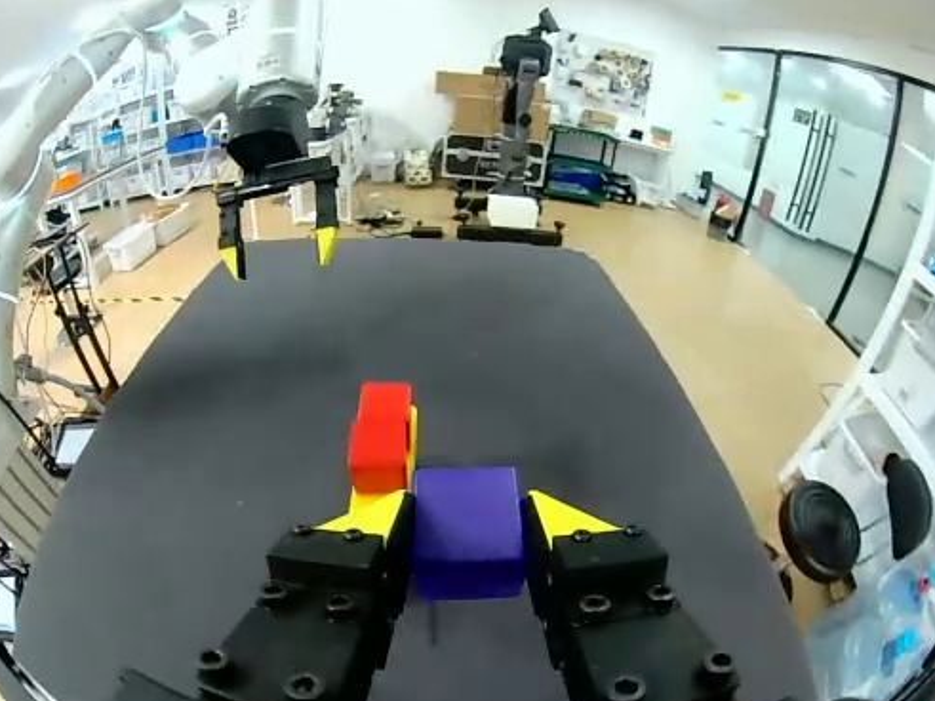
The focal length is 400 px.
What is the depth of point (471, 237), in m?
2.38
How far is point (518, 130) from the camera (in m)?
2.20
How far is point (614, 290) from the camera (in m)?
0.63
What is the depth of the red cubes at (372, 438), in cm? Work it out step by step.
Physical span ≈ 3.5 cm
Endpoints: (349, 438), (414, 438)
Apparent span = 414 - 349 = 65 px
Depth = focal length × physical span / apparent span = 400 × 3.5 / 65 = 21.5 cm
